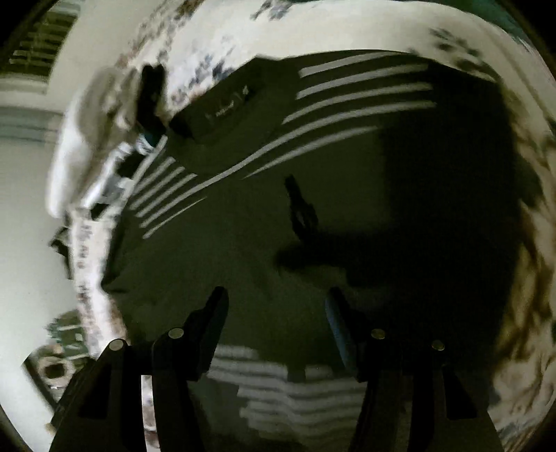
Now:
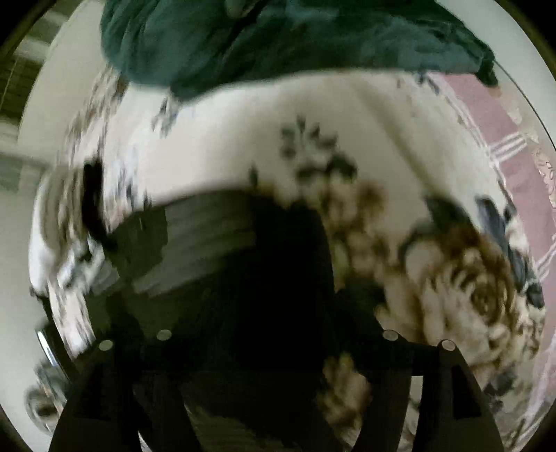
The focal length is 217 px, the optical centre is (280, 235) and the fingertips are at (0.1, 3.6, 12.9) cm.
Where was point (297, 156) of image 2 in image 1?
[454, 51]
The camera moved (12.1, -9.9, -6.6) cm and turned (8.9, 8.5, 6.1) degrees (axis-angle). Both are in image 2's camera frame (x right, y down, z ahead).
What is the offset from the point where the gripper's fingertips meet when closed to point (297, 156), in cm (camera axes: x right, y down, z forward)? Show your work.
In image 1: (454, 51)
Lens distortion: too large to triangulate
Depth by eye ≈ 21.7 cm
Right of the camera ≈ 1.8 cm
Down from the camera ≈ -8.3 cm
Offset = (right, down, depth) − fingertips = (1.8, -8.3, 21.7) − (0.1, 3.6, 12.9) = (1.7, -11.9, 8.8) cm
Between the fingers? no
